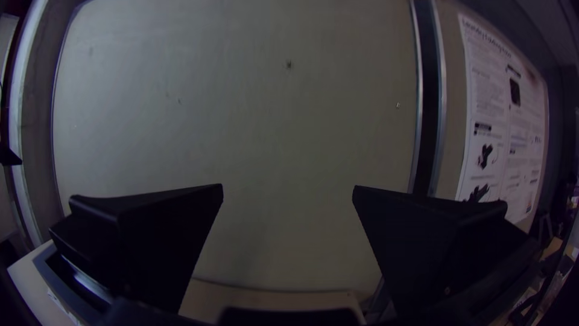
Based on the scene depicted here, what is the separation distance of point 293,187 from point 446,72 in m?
0.573

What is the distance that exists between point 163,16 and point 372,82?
658 mm

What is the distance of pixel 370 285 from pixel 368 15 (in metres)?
0.866

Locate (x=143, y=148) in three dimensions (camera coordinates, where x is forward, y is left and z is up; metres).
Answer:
(0.506, 0.430, -0.031)

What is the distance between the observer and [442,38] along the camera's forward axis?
1.538 feet

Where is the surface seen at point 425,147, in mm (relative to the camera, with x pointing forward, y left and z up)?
(504, -395, -27)

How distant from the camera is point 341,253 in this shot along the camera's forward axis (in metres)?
0.528

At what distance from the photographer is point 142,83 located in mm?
494

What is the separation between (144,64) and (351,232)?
2.585 feet

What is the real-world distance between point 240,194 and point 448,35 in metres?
0.810

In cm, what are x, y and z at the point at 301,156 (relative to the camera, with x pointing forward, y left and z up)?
(51.0, -3.2, -4.7)

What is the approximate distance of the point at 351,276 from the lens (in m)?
0.534

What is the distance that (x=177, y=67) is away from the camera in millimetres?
495

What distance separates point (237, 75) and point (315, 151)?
0.274 meters

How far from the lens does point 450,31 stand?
0.464 meters

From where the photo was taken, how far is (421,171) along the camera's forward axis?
0.509 m

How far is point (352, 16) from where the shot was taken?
1.606 feet

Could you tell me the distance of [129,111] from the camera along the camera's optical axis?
498mm
